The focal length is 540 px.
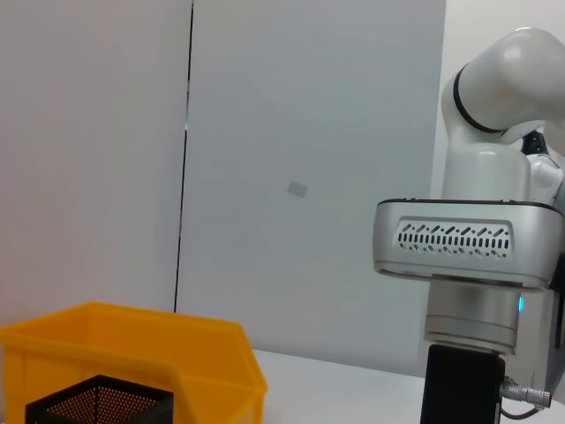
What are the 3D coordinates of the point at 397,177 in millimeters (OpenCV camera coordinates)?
(187, -56, 830)

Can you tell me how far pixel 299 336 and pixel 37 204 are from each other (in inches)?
17.80

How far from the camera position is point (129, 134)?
29.77 inches

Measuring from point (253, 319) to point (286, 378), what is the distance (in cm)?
15.1

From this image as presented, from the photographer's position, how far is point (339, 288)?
85.2 cm

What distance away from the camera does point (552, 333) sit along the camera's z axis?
1923 mm

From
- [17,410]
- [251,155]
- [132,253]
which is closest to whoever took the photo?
[17,410]

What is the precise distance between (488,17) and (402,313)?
2.118 m

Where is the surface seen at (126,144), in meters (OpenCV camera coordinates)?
(-0.209, -0.098, 0.753)

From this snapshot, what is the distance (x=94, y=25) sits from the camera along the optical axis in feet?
2.200

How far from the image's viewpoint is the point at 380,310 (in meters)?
0.839

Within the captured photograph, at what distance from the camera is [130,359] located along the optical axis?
1.432ft

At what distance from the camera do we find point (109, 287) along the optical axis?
74.0 centimetres

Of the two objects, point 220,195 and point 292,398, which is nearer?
point 292,398

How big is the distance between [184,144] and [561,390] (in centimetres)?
160.9

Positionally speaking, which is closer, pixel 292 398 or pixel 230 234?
pixel 292 398

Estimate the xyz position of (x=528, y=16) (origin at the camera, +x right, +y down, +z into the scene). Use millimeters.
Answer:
(1142, -900, 2461)

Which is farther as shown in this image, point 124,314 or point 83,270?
point 83,270

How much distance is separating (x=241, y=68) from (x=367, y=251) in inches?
14.21

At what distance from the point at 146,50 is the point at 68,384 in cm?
50.1

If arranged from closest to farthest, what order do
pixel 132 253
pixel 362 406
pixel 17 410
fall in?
pixel 17 410 → pixel 362 406 → pixel 132 253

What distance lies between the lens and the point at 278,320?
87.4 cm

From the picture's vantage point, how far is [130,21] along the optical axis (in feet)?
2.432
